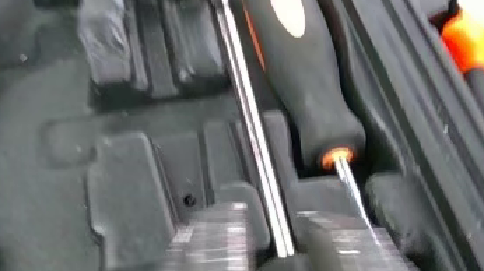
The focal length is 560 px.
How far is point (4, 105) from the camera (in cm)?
17.8
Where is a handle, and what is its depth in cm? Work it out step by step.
Location: (287, 23)
Edges: (266, 72), (334, 49)
Span in the image = √((334 - 266)² + (72 - 49)²) = 72 px
Physical span ≈ 2.1 cm
Depth = focal length · physical span / span in the image = 560 · 2.1 / 72 = 16.3 cm
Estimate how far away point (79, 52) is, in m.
0.190
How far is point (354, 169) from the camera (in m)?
0.156
